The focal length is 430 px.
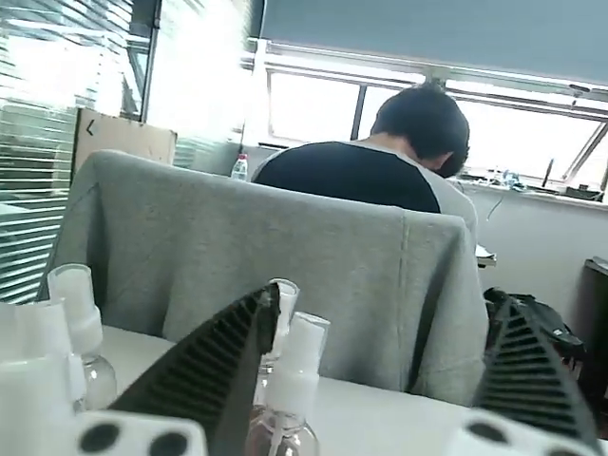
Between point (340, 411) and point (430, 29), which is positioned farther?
point (430, 29)

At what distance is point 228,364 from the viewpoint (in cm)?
9.7

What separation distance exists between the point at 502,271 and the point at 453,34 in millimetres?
1094

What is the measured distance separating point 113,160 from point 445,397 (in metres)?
0.431

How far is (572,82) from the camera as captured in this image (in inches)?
72.65

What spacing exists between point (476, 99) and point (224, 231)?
188.5cm

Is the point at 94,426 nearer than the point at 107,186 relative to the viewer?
Yes

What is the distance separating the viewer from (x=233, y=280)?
1.500ft

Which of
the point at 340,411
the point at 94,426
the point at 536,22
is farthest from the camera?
the point at 536,22

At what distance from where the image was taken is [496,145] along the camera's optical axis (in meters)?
2.027

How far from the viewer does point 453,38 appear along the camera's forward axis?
6.321 feet

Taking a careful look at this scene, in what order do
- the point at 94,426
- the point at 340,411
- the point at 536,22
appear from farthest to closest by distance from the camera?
the point at 536,22, the point at 340,411, the point at 94,426

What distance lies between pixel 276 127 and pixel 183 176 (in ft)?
6.121

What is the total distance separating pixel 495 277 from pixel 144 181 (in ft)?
6.107

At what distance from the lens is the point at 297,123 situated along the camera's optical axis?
2231 mm

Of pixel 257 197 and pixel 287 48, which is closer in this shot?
pixel 257 197

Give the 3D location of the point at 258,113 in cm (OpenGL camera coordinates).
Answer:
(-27.6, 60.3, -224.7)

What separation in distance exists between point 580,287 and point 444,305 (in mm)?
1803

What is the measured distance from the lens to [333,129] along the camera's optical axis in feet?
7.209

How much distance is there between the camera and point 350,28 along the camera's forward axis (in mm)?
2020

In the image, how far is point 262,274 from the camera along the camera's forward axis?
1.470ft

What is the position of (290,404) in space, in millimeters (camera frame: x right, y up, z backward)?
(-10, -82, -199)

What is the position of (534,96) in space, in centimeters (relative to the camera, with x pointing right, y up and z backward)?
(100.7, 59.7, -194.4)
